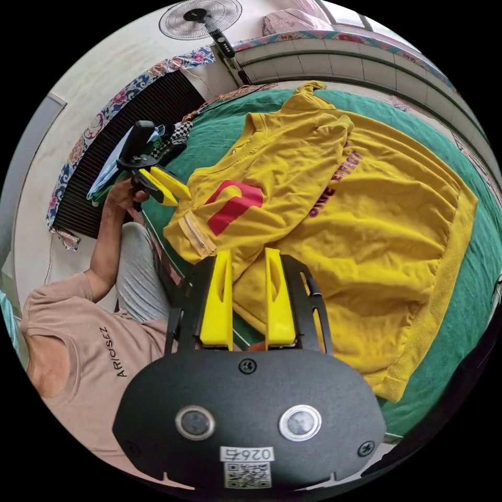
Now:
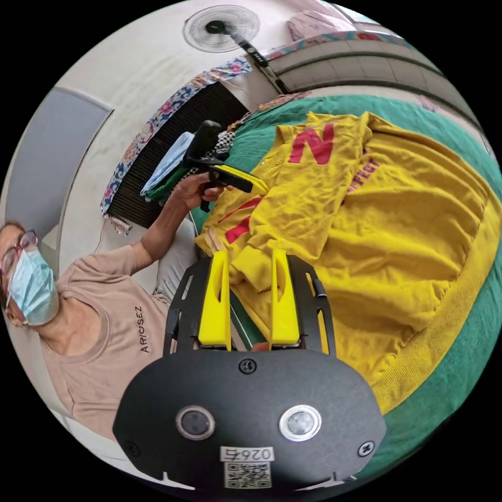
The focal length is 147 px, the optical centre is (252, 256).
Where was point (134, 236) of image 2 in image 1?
[83, 250]
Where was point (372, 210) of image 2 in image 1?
[364, 200]
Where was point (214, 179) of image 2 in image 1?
moved
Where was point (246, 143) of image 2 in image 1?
[206, 133]
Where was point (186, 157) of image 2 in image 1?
moved
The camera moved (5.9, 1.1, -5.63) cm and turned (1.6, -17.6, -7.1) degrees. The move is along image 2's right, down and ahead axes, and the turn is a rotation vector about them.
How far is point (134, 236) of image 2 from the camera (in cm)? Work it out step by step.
Match in image 1: (83, 250)
Lens distortion: too large to triangulate
Depth ≈ 110.6 cm
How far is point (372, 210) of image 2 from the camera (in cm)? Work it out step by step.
Match in image 1: (364, 200)
Lens distortion: too large to triangulate
Depth ≈ 19.3 cm
